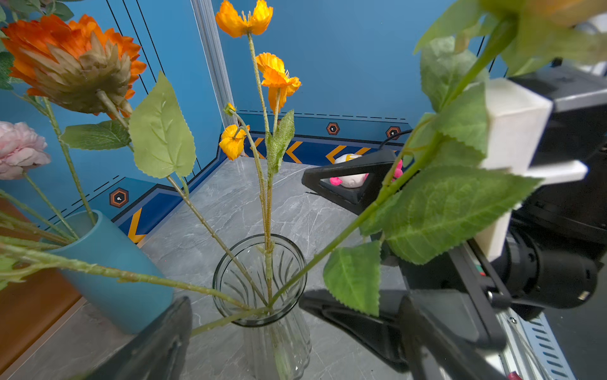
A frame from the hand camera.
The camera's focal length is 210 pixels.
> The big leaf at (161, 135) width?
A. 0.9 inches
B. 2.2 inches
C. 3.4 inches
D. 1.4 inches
B.
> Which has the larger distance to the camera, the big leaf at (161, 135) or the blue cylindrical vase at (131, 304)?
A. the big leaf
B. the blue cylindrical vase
B.
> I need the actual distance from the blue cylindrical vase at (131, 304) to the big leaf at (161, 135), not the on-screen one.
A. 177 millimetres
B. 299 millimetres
B.
